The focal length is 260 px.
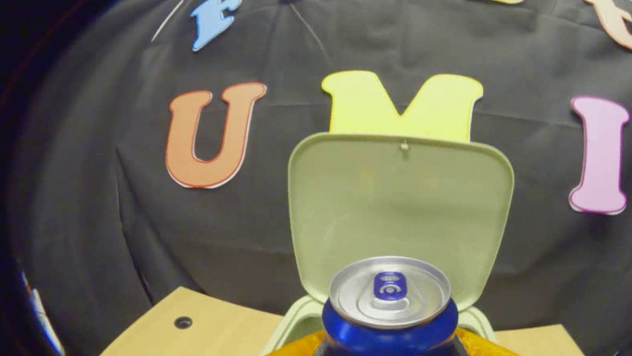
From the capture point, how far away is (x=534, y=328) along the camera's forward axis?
370 millimetres

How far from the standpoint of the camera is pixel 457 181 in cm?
17.6

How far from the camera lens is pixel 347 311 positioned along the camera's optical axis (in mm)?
95

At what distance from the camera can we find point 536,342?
0.308 m

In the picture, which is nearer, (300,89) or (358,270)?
(358,270)

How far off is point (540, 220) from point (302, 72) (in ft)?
2.116

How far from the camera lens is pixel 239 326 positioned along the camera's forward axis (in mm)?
536

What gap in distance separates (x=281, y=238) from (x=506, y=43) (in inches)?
28.49

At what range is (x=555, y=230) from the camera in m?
0.346

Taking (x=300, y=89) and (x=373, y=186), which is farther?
(x=300, y=89)

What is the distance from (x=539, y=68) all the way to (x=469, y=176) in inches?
18.76

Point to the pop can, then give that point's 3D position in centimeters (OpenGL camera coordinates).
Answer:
(390,344), at (2.5, -7.3, -7.8)

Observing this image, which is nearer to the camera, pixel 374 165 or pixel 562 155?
pixel 374 165

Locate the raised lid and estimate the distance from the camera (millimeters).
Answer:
[399,211], 196 millimeters

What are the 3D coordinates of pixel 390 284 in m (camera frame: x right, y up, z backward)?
(0.032, -0.055, -0.104)

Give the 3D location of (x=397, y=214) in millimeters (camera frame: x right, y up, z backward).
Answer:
(65, -33, -197)

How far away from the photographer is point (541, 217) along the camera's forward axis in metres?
0.366

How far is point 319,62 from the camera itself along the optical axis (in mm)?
549

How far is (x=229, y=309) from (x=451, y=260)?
64.7 centimetres
